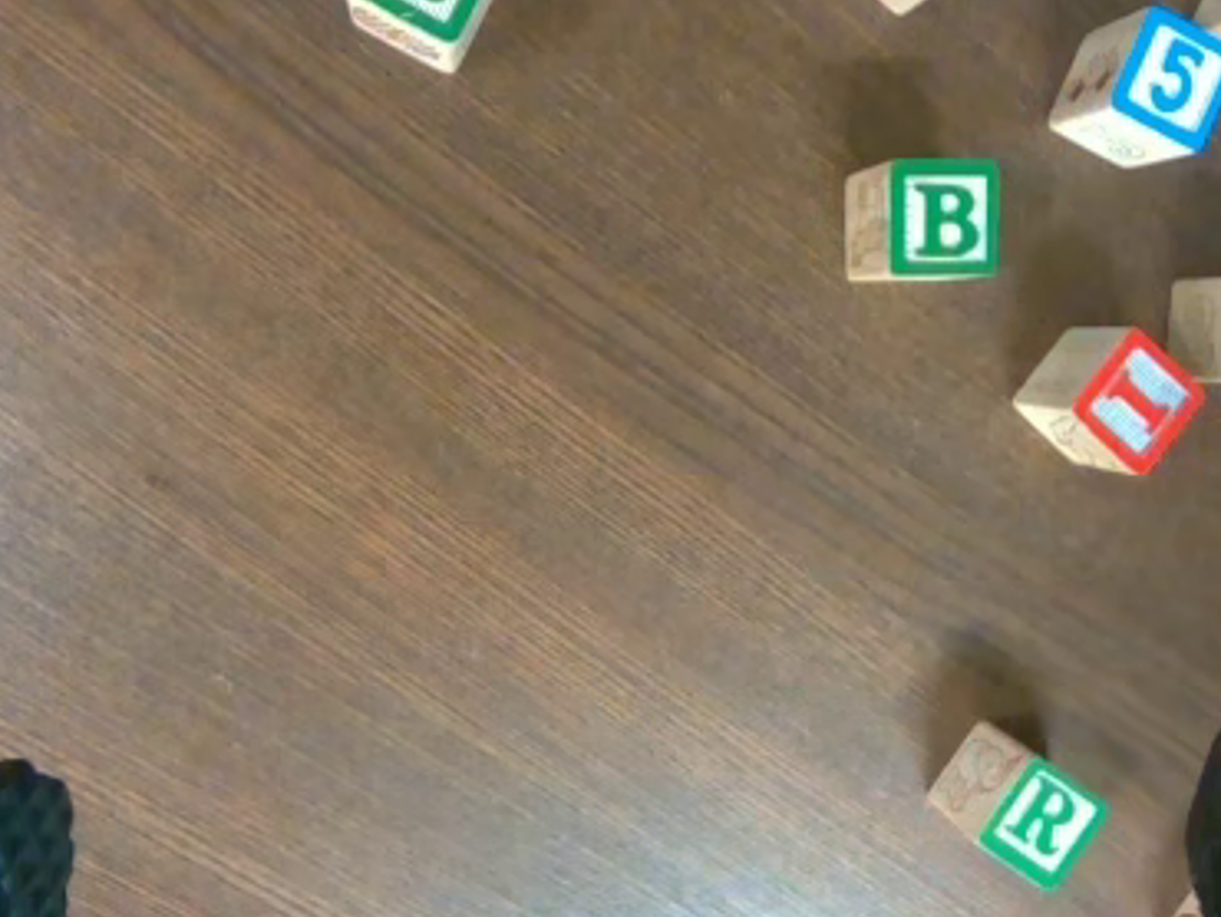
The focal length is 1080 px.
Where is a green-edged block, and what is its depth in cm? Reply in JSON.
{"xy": [1047, 819], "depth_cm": 29.9}
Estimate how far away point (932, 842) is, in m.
0.328
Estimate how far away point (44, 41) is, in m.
0.273
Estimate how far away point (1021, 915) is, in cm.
33.5
